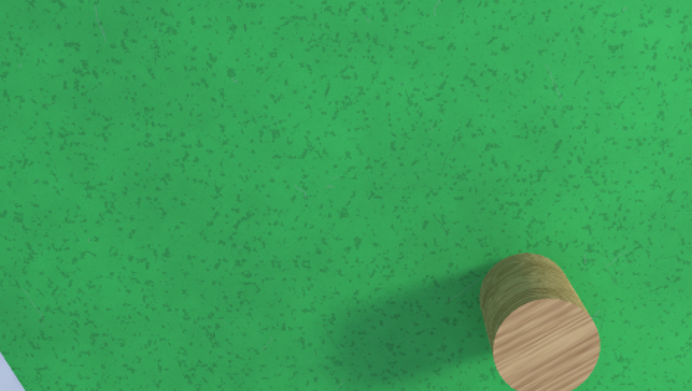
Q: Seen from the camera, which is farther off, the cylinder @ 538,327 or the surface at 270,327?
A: The surface at 270,327 is more distant.
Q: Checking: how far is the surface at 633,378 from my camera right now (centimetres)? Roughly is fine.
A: Around 36 centimetres.
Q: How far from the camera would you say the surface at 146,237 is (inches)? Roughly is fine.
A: Depth: 14 inches.
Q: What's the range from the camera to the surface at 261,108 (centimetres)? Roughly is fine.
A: Close to 35 centimetres.
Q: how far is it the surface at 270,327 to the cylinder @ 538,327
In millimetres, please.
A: About 128 millimetres, straight-line.
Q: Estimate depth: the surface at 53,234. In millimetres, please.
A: 364 millimetres.
